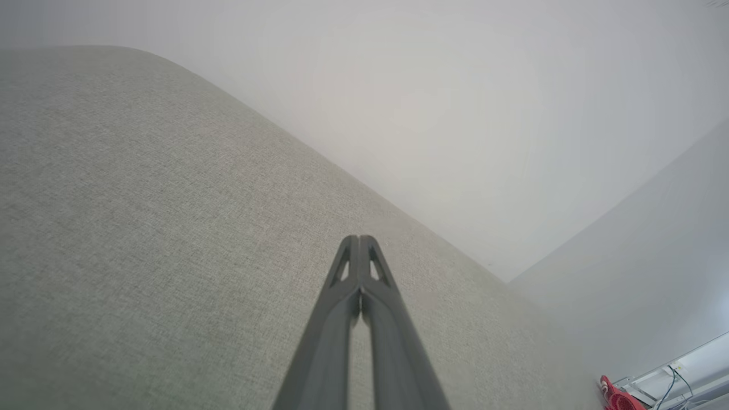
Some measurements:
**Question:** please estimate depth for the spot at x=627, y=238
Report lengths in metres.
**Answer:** Approx. 0.753 m.

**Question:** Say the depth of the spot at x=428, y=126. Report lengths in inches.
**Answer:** Approx. 23.8 in.

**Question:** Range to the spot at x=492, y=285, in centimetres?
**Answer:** Approx. 44.9 cm.

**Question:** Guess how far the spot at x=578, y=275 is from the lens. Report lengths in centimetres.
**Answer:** Approx. 83.0 cm.

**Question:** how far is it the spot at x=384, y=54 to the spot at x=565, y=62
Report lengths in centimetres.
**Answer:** Approx. 34.8 cm.

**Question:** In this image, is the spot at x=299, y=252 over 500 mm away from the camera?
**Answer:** No.

